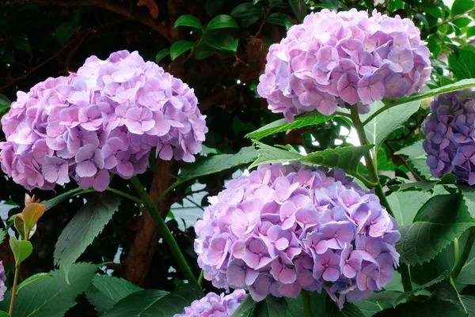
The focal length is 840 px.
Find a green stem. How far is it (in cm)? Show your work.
Pixel: (164, 229)
Endpoints: (134, 176), (195, 284)
Size in pixels = sqrt((195 - 134)^2 + (284 - 176)^2) = 124 px
True size: about 12.2 cm
Depth = focal length * true size / size in pixels = 840 * 12.2 / 124 = 82.6 cm
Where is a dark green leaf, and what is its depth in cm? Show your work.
Pixel: (287, 126)
Endpoints: (245, 136), (333, 115)
Size in pixels = sqrt((333 - 245)^2 + (136 - 115)^2) = 90 px
True size: about 7.9 cm
Depth = focal length * true size / size in pixels = 840 * 7.9 / 90 = 73.7 cm
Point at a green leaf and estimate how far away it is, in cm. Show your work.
Pixel: (316, 158)
Endpoints: (259, 155), (362, 156)
Size in pixels = sqrt((362 - 259)^2 + (156 - 155)^2) = 103 px
True size: about 8.2 cm
Depth = focal length * true size / size in pixels = 840 * 8.2 / 103 = 66.9 cm
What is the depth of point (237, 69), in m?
1.093
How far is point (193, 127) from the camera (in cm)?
79.9
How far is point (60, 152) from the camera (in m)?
0.735
